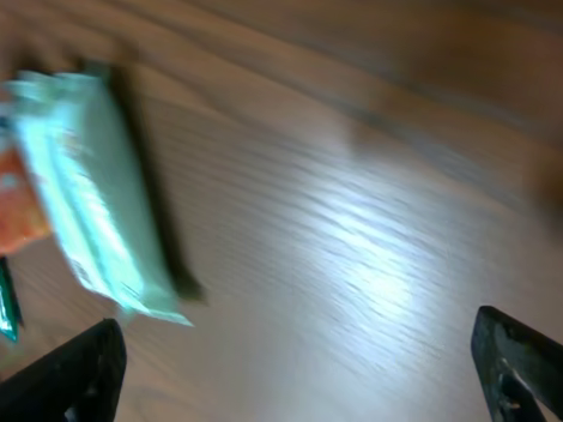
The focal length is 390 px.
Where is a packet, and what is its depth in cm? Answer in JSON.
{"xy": [72, 139], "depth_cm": 15.8}
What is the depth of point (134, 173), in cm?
18.1
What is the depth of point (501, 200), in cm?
11.6
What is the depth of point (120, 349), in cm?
9.6
